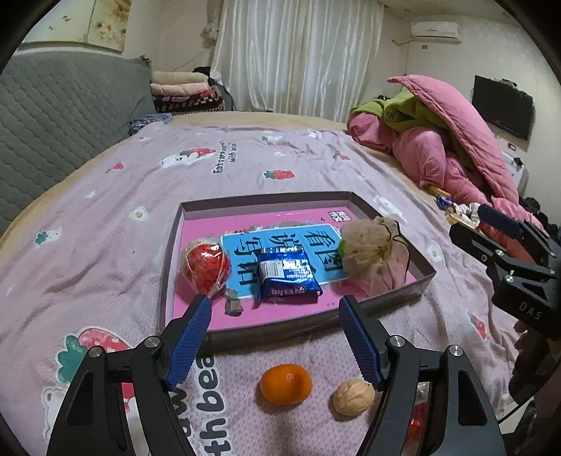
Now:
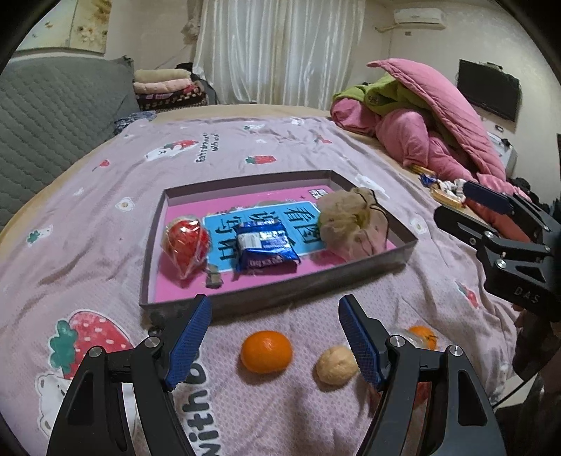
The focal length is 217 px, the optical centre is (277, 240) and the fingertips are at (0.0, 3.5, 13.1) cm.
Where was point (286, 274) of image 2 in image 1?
[307, 304]
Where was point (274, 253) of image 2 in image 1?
[296, 283]
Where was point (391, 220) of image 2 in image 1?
[412, 251]
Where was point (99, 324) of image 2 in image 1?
[111, 344]
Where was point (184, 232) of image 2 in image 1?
[205, 258]
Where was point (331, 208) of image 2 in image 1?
[354, 237]
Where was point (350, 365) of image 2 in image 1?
[365, 399]
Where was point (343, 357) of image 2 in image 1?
[360, 391]
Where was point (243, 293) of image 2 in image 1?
[266, 327]
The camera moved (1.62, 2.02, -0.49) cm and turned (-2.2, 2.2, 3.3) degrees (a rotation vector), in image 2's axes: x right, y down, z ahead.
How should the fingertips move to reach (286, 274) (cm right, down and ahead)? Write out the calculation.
Match in image 1: (307, 304)
Lens distortion: too large to triangulate
Depth ≈ 21.8 cm
Right of the camera = (x − centre x) × depth / focal length = (286 − 277) × 21.8 / 217 = 0.9 cm
Down from the camera = (y − centre y) × depth / focal length = (274 − 240) × 21.8 / 217 = 3.4 cm
Offset = (right, down, depth) − fingertips = (0.9, 3.4, 21.8) − (0.0, 3.5, 13.1) = (0.9, -0.1, 8.7) cm
Between the fingers? no
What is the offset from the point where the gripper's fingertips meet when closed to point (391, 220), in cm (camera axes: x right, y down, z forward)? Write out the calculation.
Match in image 1: (412, 251)
Lens distortion: too large to triangulate
Depth ≈ 26.7 cm
Right of the camera ≈ 15.7 cm
Down from the camera ≈ -2.8 cm
Offset = (right, down, depth) − fingertips = (15.7, -2.8, 26.7) − (0.0, 3.5, 13.1) = (15.7, -6.3, 13.6) cm
Between the fingers? no
